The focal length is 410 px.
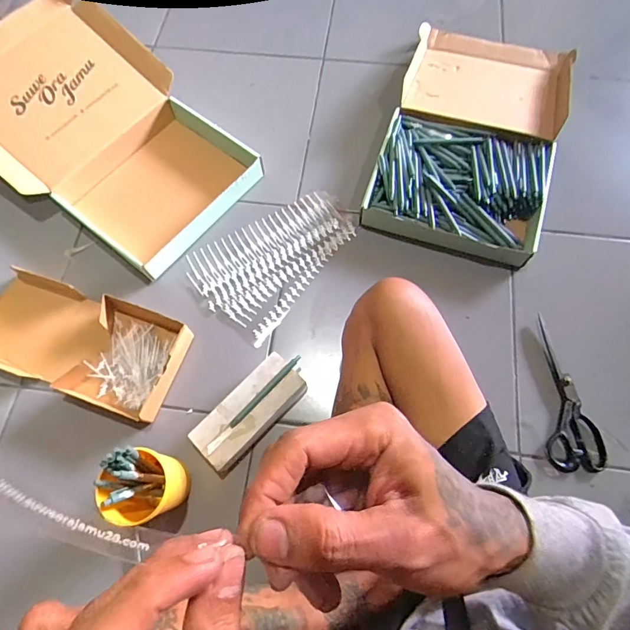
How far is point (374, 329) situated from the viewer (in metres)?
0.539

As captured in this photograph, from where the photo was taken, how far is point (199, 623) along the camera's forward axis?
0.148 meters

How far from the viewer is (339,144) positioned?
0.839 metres

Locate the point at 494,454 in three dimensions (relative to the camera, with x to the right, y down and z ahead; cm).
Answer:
(21.5, 16.7, 49.3)

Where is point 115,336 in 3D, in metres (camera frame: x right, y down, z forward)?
(-0.339, 0.037, 0.702)

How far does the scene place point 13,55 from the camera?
749 mm

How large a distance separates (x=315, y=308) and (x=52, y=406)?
452 millimetres

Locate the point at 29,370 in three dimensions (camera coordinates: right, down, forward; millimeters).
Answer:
(-468, 91, 676)

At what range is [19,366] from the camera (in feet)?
2.223

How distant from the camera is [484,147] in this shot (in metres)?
0.759

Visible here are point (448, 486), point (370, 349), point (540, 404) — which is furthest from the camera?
point (540, 404)

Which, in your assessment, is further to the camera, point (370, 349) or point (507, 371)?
point (507, 371)

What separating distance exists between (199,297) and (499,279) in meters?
0.521

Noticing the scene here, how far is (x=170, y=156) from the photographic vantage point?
2.672 ft

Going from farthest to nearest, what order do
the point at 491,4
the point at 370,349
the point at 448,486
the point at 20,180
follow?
the point at 491,4 > the point at 20,180 > the point at 370,349 > the point at 448,486

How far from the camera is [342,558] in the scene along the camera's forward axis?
0.515 feet

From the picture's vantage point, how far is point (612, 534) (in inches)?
8.61

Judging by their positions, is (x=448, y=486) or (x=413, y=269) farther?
(x=413, y=269)

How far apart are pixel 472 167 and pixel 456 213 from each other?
9.3cm

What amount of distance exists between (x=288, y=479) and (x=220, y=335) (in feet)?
1.812

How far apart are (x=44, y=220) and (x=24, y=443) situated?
401mm

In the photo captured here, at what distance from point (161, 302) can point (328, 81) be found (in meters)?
0.593

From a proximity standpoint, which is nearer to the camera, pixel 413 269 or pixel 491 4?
pixel 413 269
